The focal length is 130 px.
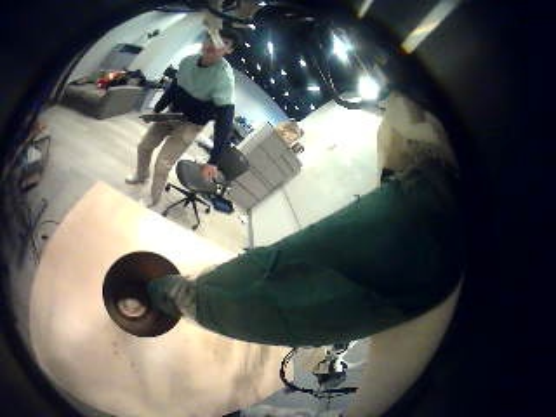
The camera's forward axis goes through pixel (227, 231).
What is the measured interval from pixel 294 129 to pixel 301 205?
1235 mm

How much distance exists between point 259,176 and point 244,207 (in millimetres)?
740

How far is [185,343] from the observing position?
0.314 meters

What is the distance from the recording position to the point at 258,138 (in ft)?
6.041

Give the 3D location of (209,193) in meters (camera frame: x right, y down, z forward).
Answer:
(-0.200, -0.370, 1.237)

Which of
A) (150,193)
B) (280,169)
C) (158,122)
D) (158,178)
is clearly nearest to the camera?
(158,122)

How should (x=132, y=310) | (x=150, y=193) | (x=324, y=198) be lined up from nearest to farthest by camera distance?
(x=132, y=310) < (x=150, y=193) < (x=324, y=198)

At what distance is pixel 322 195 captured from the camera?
1.478m

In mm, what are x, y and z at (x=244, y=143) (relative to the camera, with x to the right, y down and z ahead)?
(289, -1779, 2303)

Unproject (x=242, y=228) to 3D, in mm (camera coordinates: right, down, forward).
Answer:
(223, -51, 2275)

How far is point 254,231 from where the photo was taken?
223.1 cm

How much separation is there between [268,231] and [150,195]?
1700 millimetres

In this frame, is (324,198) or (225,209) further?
(225,209)

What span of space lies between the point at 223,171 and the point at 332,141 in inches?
83.75

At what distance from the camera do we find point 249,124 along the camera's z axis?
188.40 inches

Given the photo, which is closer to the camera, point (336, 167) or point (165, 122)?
point (165, 122)

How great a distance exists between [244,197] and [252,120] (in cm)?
543.1

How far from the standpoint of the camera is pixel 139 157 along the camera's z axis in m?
0.937

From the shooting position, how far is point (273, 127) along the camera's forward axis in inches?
65.82

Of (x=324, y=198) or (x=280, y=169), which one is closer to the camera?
(x=324, y=198)

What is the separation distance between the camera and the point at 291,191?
6.470 feet

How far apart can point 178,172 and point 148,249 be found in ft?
3.131

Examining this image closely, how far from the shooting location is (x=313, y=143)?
1.947 metres
